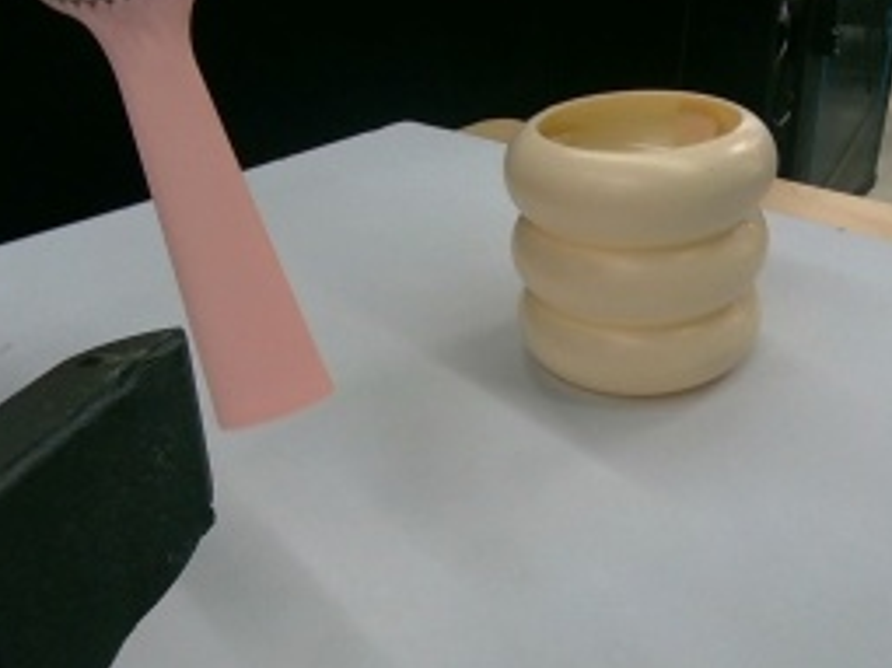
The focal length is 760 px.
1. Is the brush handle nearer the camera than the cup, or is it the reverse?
brush handle
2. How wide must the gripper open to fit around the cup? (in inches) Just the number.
3.9
